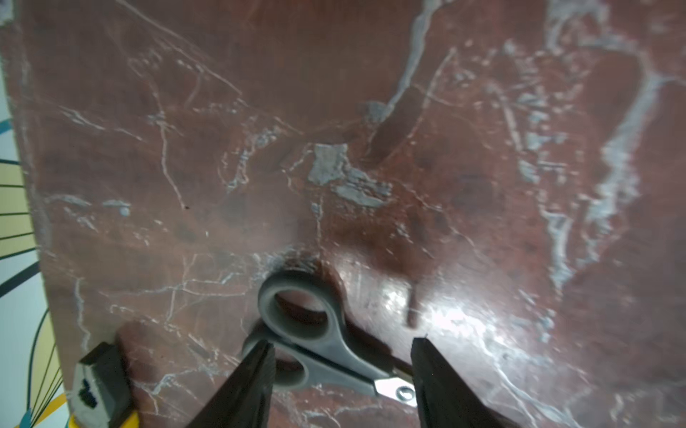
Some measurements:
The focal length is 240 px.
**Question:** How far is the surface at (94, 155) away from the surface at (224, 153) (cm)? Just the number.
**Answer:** 6

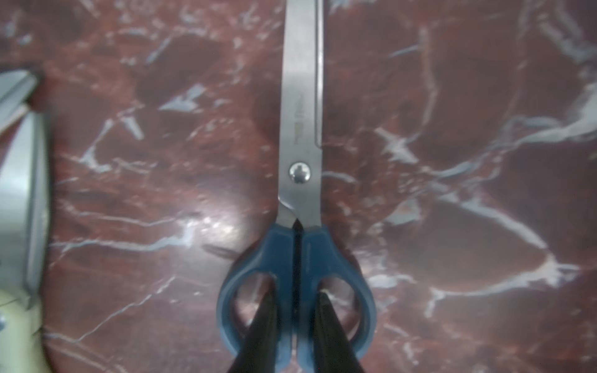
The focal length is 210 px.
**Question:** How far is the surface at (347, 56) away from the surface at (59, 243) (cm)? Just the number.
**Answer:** 14

